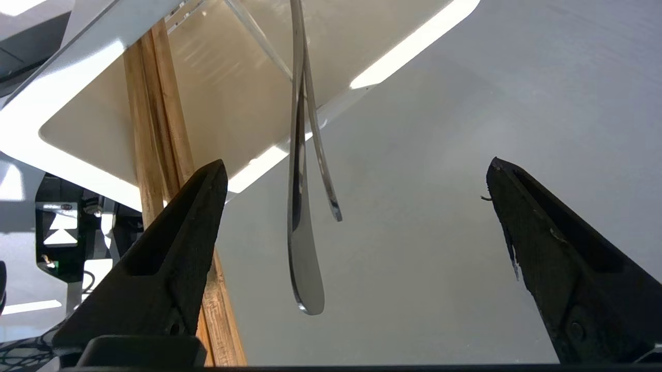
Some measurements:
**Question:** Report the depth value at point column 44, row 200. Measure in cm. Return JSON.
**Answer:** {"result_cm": 50.5}

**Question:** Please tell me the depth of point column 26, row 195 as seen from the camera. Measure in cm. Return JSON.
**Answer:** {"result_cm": 45.9}

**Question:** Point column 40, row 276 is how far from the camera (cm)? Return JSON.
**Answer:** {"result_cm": 55.2}

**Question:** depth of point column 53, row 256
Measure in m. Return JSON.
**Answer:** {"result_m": 0.568}

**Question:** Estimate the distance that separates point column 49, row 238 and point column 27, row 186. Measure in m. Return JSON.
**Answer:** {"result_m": 0.148}

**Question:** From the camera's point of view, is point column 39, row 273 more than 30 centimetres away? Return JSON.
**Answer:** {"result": true}

